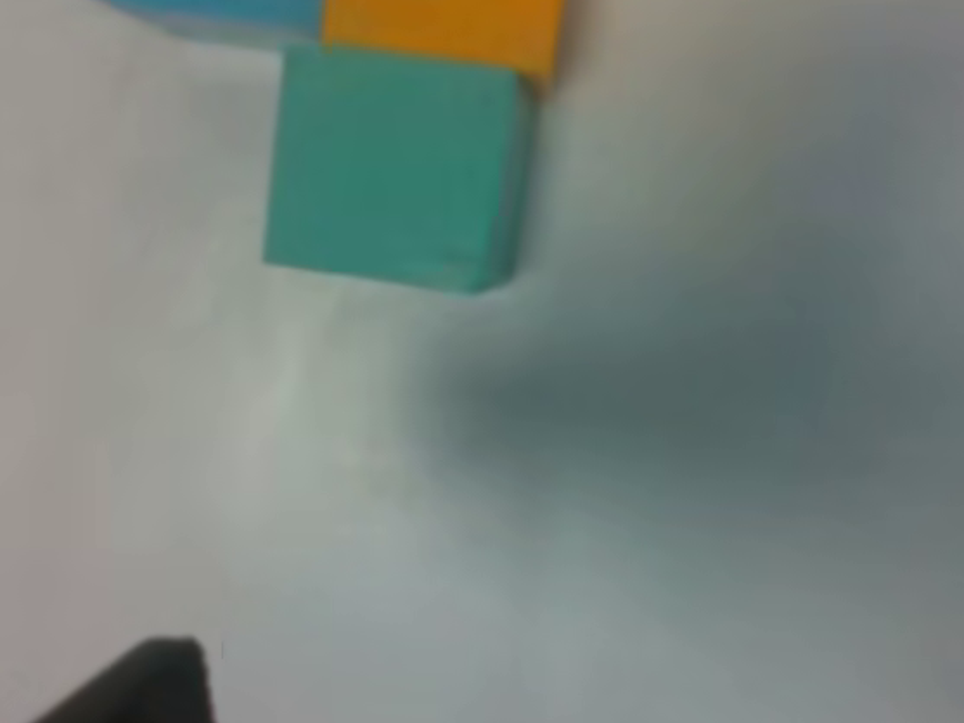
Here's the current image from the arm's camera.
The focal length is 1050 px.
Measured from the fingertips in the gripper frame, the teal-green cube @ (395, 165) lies 0.027 m to the left, 0.043 m up and 0.082 m forward.
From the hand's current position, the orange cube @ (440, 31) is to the left.
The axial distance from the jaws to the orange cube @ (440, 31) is 0.087 m.
